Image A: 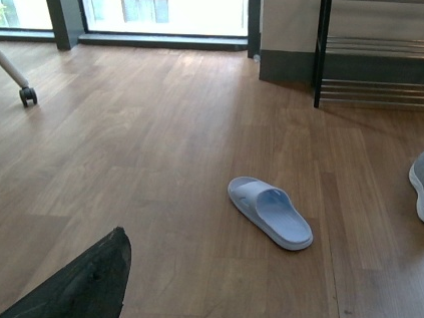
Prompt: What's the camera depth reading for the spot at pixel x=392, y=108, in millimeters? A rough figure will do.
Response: 1265 mm

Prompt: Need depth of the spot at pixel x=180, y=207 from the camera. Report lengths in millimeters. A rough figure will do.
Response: 885 mm

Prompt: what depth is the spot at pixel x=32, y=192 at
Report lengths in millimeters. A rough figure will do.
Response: 963 mm

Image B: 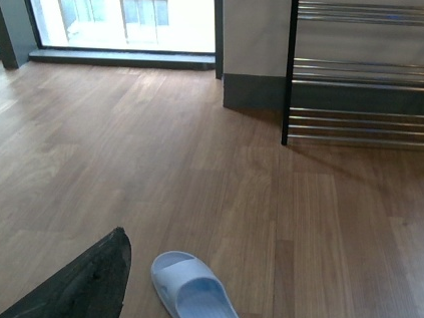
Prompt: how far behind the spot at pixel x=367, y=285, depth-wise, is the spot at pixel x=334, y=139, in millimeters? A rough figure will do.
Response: 423 mm

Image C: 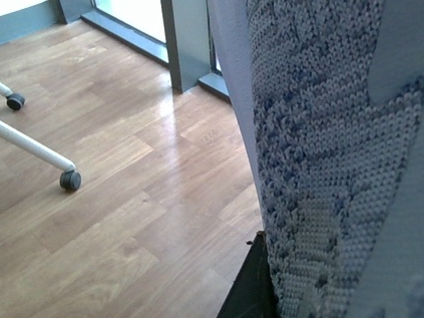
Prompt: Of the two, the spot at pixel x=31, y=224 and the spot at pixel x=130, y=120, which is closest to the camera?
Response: the spot at pixel x=31, y=224

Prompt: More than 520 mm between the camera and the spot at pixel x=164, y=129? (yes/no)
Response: yes

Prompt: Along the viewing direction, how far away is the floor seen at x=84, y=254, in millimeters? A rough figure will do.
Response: 941 mm

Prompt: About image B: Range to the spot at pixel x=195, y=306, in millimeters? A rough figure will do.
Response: 648 mm

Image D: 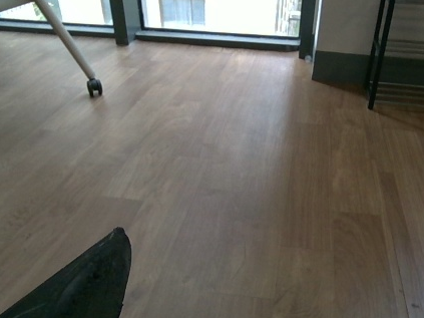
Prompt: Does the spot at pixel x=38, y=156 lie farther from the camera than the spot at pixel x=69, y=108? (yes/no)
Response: no

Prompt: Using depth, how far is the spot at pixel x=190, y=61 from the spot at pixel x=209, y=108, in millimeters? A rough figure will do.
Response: 443 mm

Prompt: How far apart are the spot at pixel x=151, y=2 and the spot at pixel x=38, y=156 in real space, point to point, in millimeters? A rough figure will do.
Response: 1211 mm

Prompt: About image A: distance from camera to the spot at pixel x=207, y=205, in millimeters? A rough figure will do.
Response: 892 mm

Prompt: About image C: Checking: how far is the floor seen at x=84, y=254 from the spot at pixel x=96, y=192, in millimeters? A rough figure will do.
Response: 196 mm

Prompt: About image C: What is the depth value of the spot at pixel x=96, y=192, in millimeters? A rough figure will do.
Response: 1087 mm

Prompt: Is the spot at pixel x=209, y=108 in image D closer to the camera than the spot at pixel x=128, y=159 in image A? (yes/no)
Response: no

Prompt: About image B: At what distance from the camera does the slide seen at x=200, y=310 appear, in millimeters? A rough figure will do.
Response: 644 mm

